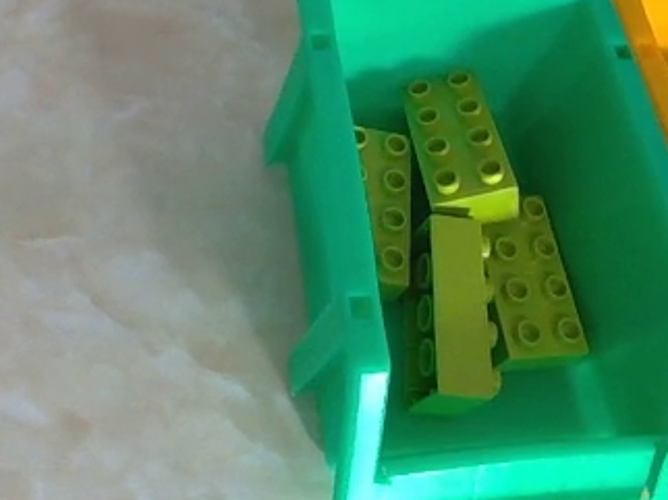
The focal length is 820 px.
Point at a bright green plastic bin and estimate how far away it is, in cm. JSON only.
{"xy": [426, 478], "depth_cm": 23.5}
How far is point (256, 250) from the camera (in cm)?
30.9
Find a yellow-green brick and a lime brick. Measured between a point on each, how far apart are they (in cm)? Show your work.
Yellow-green brick: at (457, 146), depth ≈ 30.6 cm
Lime brick: at (532, 291), depth ≈ 29.5 cm
Difference across the image ≈ 5.8 cm
Depth difference = 30.6 − 29.5 = 1.1 cm
Total distance = √(difference across the image² + depth difference²) = √(5.8² + 1.1²) = 5.9 cm
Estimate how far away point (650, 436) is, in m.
0.25
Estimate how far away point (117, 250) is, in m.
0.30
